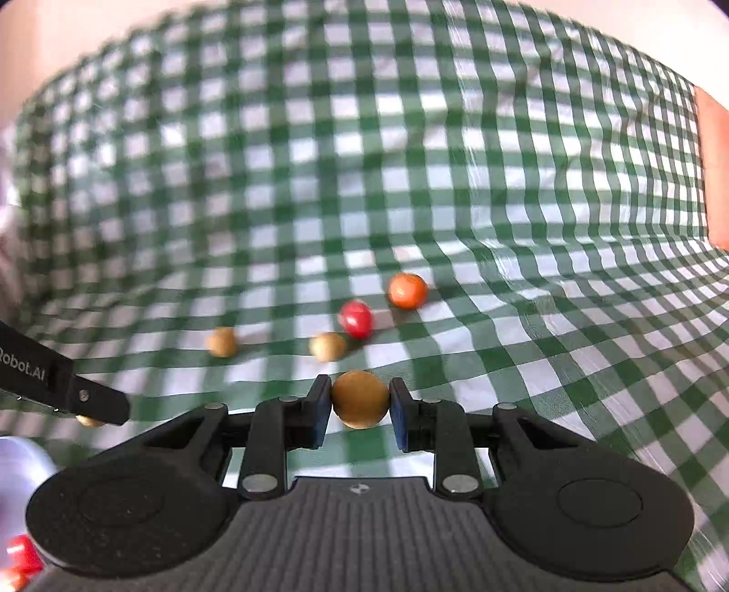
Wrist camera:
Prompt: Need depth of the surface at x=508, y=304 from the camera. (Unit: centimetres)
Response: 32.0 cm.

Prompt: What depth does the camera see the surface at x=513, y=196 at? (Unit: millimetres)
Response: 433 mm.

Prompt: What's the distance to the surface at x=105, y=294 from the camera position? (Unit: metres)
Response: 0.378 m.

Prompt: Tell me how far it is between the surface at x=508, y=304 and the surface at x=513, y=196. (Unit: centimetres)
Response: 20.2 cm.

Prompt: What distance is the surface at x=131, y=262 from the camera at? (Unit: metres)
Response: 0.399 m.

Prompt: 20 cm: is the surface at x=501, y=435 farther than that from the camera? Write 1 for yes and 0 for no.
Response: 0

